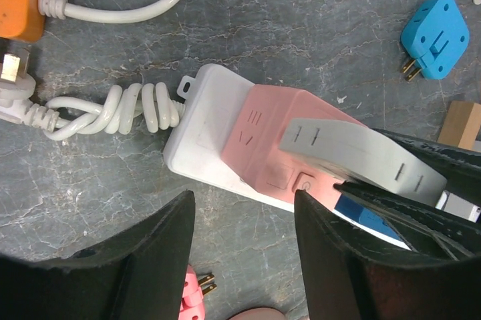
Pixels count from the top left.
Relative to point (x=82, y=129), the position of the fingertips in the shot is lower.
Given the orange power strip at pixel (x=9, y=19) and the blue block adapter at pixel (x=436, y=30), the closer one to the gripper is the orange power strip.
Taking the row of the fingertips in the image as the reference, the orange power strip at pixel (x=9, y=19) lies above it.
